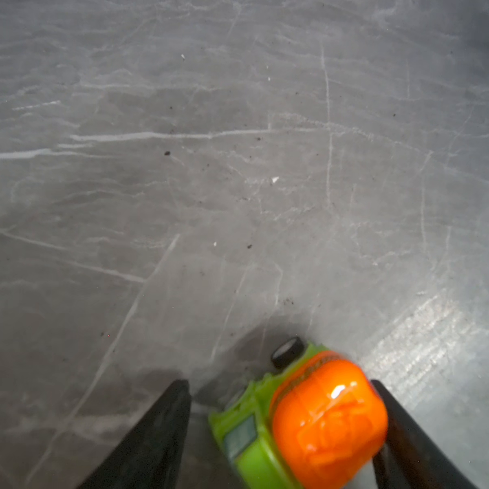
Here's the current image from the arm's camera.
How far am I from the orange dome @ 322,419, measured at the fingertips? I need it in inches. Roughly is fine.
Around 1 inch, I'd say.
